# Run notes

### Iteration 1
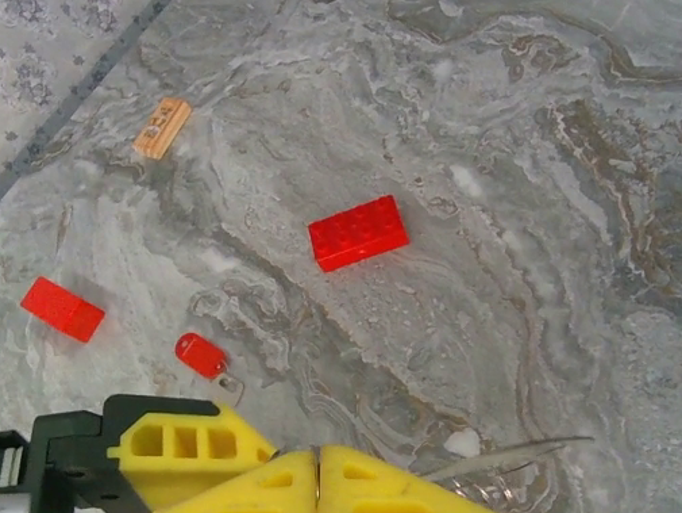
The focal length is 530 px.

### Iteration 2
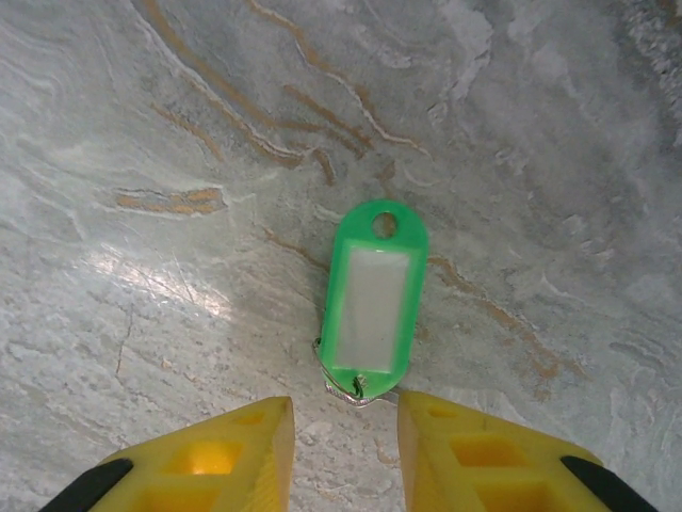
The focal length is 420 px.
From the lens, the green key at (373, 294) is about 10cm away.
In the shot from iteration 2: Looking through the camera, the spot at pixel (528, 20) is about 9cm away.
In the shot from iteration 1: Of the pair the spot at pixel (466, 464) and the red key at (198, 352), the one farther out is the red key at (198, 352).
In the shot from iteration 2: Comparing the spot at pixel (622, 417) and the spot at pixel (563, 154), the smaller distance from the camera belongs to the spot at pixel (563, 154).
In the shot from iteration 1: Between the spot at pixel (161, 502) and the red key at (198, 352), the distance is 20cm.
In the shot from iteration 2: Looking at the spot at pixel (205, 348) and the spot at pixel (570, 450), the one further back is the spot at pixel (205, 348).
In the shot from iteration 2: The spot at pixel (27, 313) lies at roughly 10cm from the camera.
